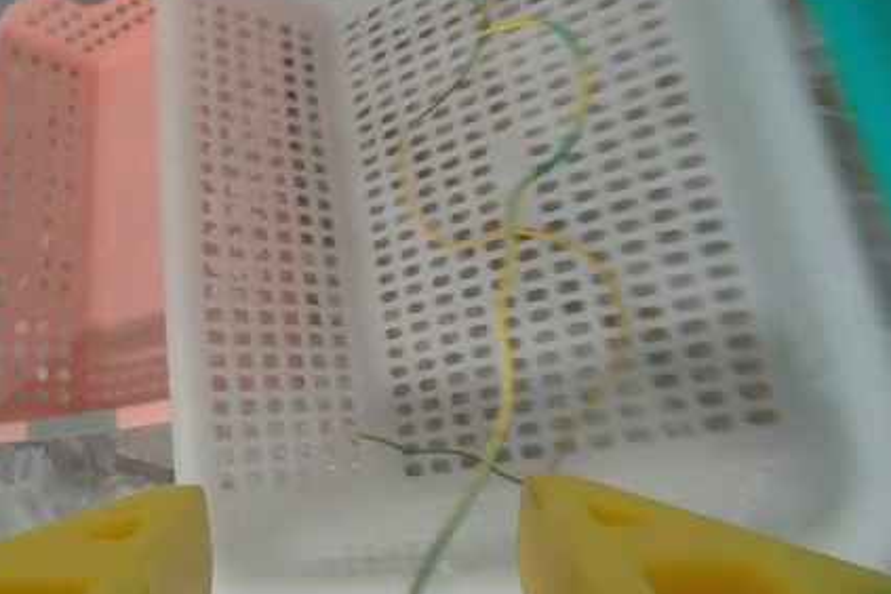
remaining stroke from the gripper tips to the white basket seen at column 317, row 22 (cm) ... 40.6
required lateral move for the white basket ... left
